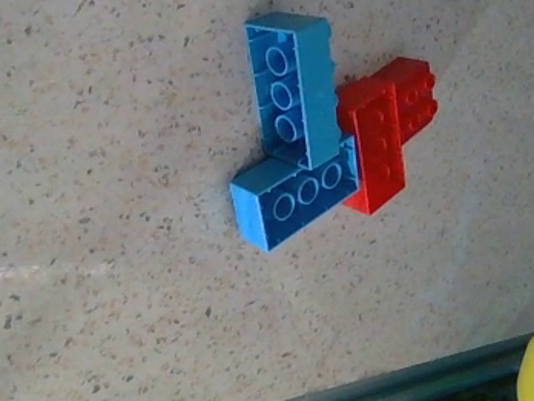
Query: Straight-line distance, the blue lego brick seen at (293, 66) to the red lego brick seen at (369, 100)?
A: 4.0 in
B: 2.2 in
Result: B
Query: Is the blue lego brick seen at (293, 66) small enough across to fit a 3.2 in opening?
A: Yes
B: No
Result: A
Query: What's the biggest dimension of the blue lego brick seen at (293, 66)?
A: 5.0 in
B: 1.4 in
C: 2.7 in
Result: C
Query: Tell me the distance from the viewpoint to the blue lego brick seen at (293, 66).
A: 16.9 in
B: 5.9 in
C: 10.0 in
Result: C
